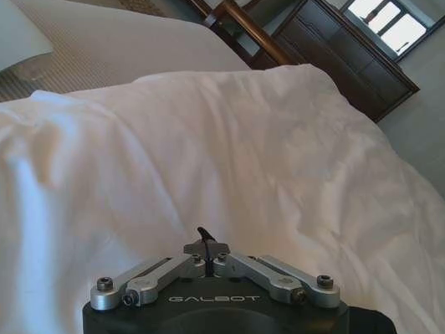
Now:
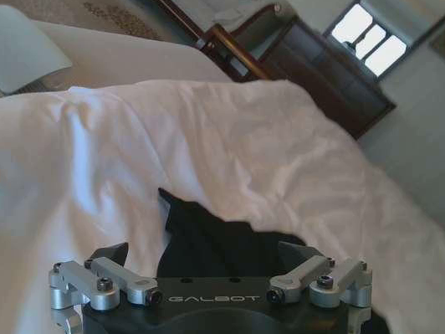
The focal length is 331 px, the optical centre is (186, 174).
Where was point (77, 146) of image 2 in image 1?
[27, 223]
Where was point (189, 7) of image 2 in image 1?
out of view
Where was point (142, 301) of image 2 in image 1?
moved
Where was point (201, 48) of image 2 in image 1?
[210, 25]
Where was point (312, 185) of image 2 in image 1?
[362, 204]
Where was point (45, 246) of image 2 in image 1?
out of view
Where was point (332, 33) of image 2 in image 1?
[349, 9]
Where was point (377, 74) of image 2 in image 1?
[397, 55]
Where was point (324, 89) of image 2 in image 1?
[340, 71]
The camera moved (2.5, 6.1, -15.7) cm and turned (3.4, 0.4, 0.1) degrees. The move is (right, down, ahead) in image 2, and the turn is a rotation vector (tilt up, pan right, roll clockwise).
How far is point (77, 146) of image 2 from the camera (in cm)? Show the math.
In image 1: (27, 223)
Lens distortion: small
Corrected for the turn = (27, 223) rotated by (-3.4, -0.4, -0.1) degrees = (23, 244)
Shift in y = 244 - 146 = 98 px
Pixels from centre = 244 - 174 = 70 px
Depth = (focal length * move down - pixels from centre * move ahead) / shift = (331 * 6.1 - 70 * (-15.7)) / 98 = (2019.1 - (-1099)) / 98 = 3118.1 / 98 = 31.8 cm
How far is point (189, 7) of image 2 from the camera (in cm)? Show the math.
In image 1: out of view, so can't triangulate
Estimated depth ~ 292.9 cm
